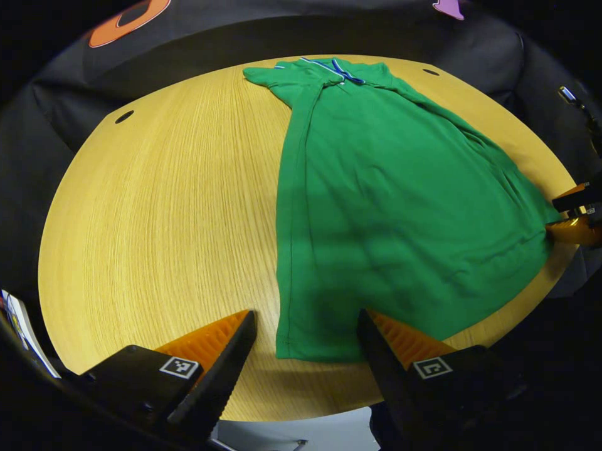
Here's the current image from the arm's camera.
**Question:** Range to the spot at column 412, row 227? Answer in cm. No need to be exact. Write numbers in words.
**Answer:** Fourteen centimetres.

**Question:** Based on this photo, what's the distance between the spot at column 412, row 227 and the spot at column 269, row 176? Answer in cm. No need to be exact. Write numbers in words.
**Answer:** Thirteen centimetres.

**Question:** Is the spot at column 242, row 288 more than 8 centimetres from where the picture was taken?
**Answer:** Yes.

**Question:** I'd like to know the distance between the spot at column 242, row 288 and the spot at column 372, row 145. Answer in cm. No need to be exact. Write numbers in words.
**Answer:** Eighteen centimetres.

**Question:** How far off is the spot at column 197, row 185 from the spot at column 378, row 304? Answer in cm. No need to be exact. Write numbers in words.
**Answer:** Nineteen centimetres.

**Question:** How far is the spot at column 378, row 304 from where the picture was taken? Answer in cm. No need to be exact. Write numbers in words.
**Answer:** Twelve centimetres.

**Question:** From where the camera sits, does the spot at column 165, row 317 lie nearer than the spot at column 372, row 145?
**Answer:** Yes.

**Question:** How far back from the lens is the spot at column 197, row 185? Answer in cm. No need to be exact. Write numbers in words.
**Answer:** Seventeen centimetres.

